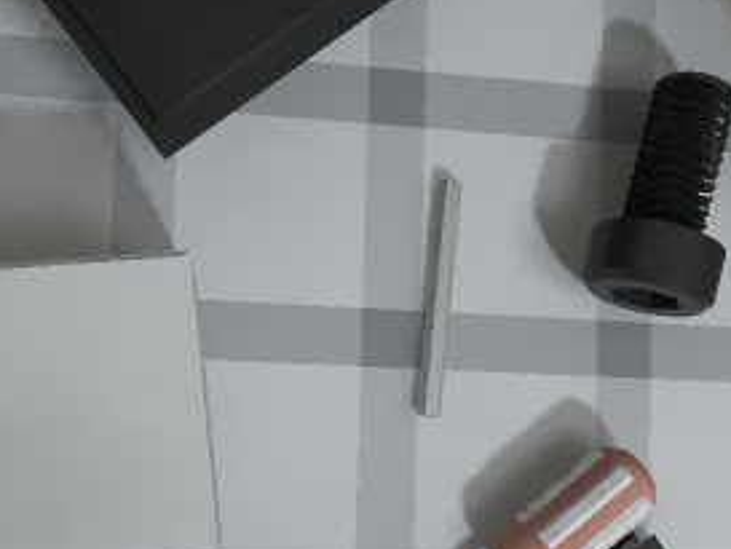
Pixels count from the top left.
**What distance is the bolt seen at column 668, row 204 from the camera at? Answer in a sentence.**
The bolt seen at column 668, row 204 has a depth from the camera of 8.9 inches.

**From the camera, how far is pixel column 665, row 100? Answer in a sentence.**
Measured from the camera, pixel column 665, row 100 is 9.3 inches away.

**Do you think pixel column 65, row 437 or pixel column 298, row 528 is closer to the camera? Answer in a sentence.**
Comparing how far pixel column 65, row 437 and pixel column 298, row 528 are from the camera, the nearer is pixel column 65, row 437.

